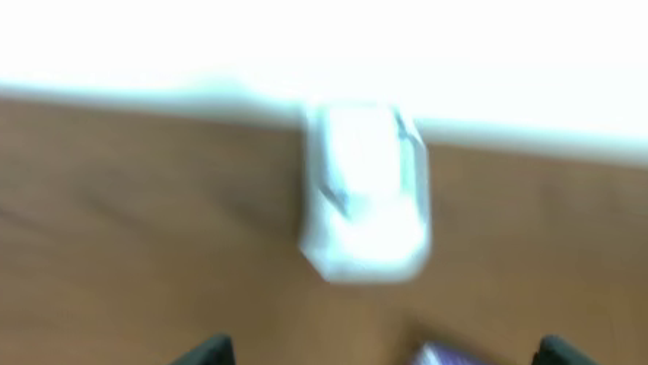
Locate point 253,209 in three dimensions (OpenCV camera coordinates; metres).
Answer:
(-0.059, 0.023, 0.417)

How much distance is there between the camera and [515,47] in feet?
1.36

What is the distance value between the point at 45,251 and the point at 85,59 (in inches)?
6.08

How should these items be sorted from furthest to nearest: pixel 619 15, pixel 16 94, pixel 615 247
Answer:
1. pixel 615 247
2. pixel 16 94
3. pixel 619 15

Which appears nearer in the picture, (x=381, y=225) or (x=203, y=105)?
(x=381, y=225)

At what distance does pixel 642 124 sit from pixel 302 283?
45.2 centimetres

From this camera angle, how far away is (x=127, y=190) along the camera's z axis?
0.40 m

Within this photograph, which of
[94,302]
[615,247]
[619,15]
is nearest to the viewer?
[94,302]

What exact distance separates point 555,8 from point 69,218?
0.42 meters

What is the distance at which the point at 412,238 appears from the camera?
372 mm

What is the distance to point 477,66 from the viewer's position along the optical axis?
432 mm

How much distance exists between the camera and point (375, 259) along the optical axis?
1.305 ft

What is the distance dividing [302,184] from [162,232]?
0.12 m

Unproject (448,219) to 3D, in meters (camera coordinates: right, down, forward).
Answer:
(0.123, 0.036, 0.454)

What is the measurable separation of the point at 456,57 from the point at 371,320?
0.799ft

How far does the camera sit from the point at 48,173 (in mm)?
398

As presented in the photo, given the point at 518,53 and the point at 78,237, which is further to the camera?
the point at 518,53

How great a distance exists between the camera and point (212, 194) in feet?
1.37

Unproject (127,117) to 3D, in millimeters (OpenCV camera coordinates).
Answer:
(-170, -57, 439)

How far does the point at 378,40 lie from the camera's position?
0.40 m

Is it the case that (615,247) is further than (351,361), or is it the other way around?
(615,247)

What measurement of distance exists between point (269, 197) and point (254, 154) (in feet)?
0.15

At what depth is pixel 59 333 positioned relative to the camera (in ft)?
1.11
